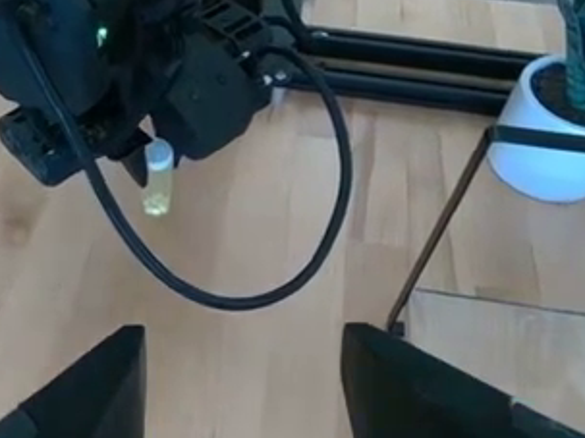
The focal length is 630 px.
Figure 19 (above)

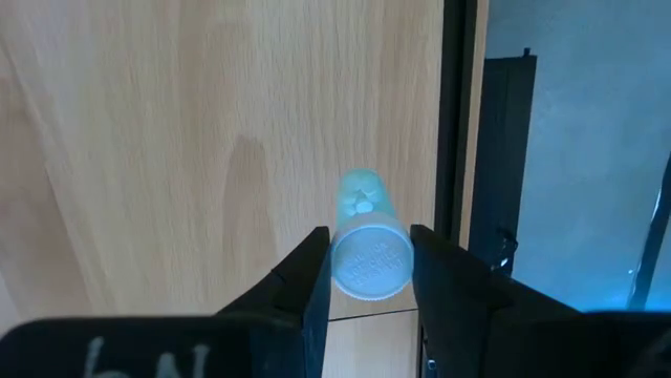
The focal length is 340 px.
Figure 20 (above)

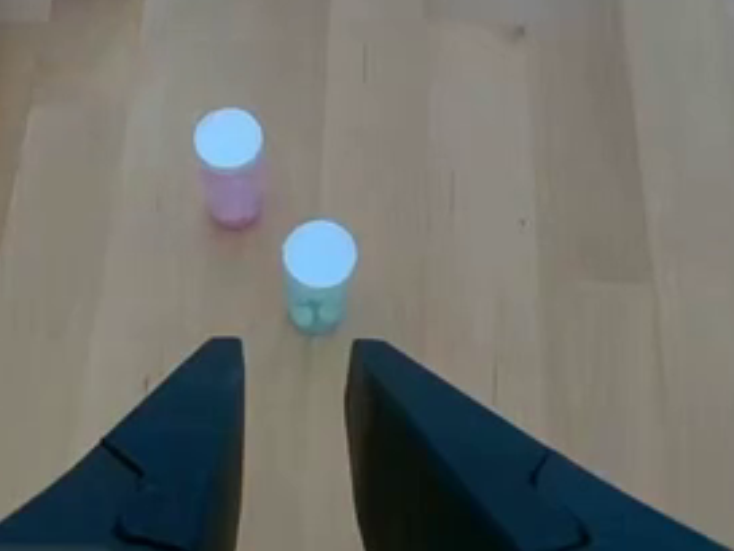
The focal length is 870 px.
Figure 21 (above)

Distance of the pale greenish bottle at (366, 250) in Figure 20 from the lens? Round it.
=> In camera coordinates, the pale greenish bottle at (366, 250) in Figure 20 has a depth of 4 inches.
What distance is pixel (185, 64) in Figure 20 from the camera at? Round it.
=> By my estimate, pixel (185, 64) in Figure 20 is 6 inches from the camera.
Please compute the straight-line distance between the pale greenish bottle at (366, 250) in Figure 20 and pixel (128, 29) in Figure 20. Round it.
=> Straight-line distance, the pale greenish bottle at (366, 250) in Figure 20 to pixel (128, 29) in Figure 20: 6 inches.
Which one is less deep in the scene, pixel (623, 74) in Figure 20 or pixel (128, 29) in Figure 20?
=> Comparing pixel (623, 74) in Figure 20 with pixel (128, 29) in Figure 20, the nearer to the camera is pixel (128, 29) in Figure 20.
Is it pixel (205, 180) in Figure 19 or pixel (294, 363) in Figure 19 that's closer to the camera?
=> Between pixel (294, 363) in Figure 19 and pixel (205, 180) in Figure 19, the nearer to the camera turns out to be pixel (294, 363) in Figure 19.
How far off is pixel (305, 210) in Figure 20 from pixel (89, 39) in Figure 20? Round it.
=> The real-world distance between pixel (89, 39) in Figure 20 and pixel (305, 210) in Figure 20 is approximately 5 inches.
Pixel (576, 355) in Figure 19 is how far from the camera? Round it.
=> From the lens, pixel (576, 355) in Figure 19 is about 16 inches away.
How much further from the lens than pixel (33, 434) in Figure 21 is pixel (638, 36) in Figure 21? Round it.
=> The difference in camera distance, pixel (638, 36) in Figure 21 minus pixel (33, 434) in Figure 21, is 4 inches.
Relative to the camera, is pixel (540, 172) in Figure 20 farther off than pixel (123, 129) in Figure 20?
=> yes
